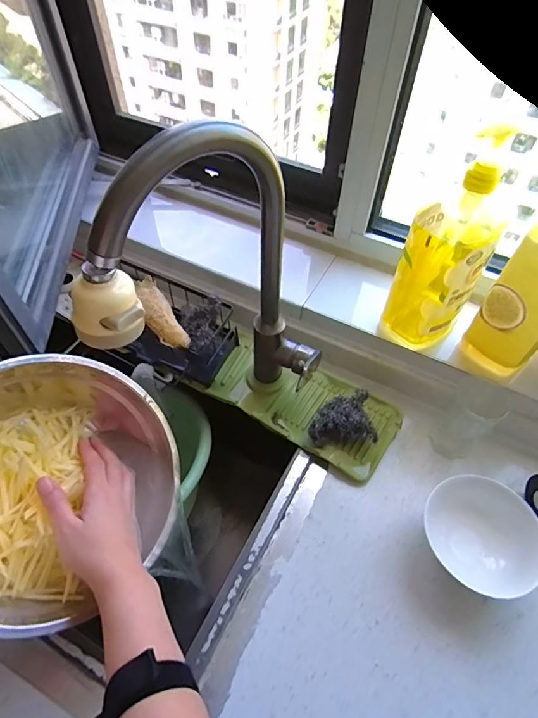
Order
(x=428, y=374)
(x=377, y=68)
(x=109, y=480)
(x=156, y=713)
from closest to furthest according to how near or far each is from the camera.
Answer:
1. (x=156, y=713)
2. (x=109, y=480)
3. (x=377, y=68)
4. (x=428, y=374)

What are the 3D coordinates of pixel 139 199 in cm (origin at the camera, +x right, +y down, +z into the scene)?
(-9.0, -11.0, 29.2)

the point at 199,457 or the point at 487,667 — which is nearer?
the point at 487,667

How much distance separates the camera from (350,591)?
19.27 inches

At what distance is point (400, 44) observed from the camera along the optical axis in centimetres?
47.3

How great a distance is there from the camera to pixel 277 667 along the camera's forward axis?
0.446 metres

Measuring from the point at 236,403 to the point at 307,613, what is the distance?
28.1 centimetres

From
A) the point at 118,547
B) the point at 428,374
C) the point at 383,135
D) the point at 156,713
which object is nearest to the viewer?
the point at 156,713

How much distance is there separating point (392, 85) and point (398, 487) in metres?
0.504

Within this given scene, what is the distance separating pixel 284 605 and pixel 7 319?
44.5 centimetres

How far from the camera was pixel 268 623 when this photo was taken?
46.9 cm

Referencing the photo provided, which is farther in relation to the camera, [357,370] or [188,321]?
[357,370]

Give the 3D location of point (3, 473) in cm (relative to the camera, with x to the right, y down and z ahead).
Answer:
(-26.2, 11.4, 41.7)

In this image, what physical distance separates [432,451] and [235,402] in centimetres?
29.0

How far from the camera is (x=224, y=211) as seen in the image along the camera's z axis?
31.74 inches

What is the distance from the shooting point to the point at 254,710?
16.75 inches

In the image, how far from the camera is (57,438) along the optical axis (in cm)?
46.5

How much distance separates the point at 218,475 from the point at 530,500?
52.8 cm

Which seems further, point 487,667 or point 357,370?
point 357,370

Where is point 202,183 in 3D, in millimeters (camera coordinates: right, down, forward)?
(-127, -337, 810)

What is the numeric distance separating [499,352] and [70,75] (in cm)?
79.5

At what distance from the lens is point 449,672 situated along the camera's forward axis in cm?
44.8

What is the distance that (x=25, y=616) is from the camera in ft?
1.273
